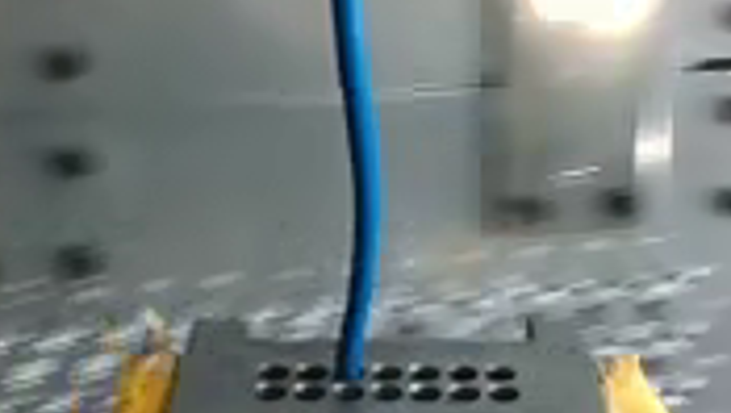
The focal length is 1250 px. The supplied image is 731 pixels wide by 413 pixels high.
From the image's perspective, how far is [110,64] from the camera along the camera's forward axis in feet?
1.224

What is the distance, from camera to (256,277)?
39.4 centimetres

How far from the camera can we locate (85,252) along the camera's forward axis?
1.259ft

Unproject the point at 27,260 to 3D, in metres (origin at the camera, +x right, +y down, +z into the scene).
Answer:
(-0.103, 0.017, 0.382)

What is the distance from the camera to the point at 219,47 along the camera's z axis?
37.6 cm

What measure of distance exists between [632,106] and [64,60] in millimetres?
176

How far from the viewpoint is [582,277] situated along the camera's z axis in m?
0.409

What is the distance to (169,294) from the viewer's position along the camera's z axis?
1.281 ft

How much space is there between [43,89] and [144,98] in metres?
0.029

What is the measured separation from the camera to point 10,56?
0.368 metres

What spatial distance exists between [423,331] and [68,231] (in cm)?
11.6

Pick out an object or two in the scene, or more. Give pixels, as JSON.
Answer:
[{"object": "blue cable", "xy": [357, 106]}]

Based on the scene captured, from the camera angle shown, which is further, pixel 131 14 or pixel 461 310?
pixel 461 310

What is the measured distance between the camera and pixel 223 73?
0.378 meters

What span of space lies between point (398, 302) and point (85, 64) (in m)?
0.122

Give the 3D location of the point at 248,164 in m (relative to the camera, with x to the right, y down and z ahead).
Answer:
(-0.036, -0.013, 0.385)
